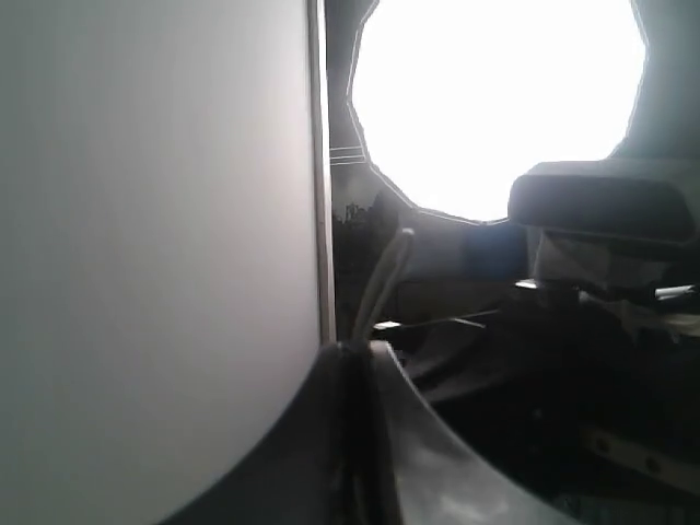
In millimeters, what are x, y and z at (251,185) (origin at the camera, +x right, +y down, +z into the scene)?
(-192, -103, 1060)

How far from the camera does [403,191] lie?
175.2 centimetres

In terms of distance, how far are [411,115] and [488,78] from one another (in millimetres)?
244

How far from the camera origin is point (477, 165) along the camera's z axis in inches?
63.36

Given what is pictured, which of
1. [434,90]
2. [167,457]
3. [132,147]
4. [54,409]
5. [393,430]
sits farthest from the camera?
[434,90]

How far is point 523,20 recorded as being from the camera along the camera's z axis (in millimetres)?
1392

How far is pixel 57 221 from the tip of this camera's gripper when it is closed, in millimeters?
620

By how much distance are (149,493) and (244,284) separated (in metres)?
0.39

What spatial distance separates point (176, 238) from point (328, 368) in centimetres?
79.1

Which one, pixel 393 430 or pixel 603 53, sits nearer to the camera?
pixel 393 430

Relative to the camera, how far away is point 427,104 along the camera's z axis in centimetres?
158.0

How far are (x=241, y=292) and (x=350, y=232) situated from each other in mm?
2567

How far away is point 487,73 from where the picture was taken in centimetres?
147.8

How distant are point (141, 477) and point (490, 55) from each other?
1.27m

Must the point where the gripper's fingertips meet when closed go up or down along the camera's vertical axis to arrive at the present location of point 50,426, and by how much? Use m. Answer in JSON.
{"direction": "down", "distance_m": 0.191}

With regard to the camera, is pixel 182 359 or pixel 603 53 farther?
pixel 603 53

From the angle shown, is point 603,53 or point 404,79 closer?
point 603,53

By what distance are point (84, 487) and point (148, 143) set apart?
1.521ft

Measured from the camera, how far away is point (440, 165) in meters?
1.65

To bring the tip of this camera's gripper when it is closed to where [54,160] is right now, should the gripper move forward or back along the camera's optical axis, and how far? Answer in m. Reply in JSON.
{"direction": "forward", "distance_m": 0.507}

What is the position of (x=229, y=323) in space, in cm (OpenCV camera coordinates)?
(-22.3, 16.0, 100.8)

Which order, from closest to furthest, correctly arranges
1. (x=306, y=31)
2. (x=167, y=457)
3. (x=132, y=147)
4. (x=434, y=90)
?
(x=132, y=147)
(x=167, y=457)
(x=306, y=31)
(x=434, y=90)

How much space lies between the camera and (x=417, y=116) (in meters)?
1.61

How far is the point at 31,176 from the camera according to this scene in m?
0.60

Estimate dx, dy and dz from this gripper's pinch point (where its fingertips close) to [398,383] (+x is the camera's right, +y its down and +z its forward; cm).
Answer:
(0.7, -0.6, -2.5)

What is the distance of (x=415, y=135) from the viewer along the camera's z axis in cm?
163.6

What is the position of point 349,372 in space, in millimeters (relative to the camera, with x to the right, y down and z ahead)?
(0, 25, 101)
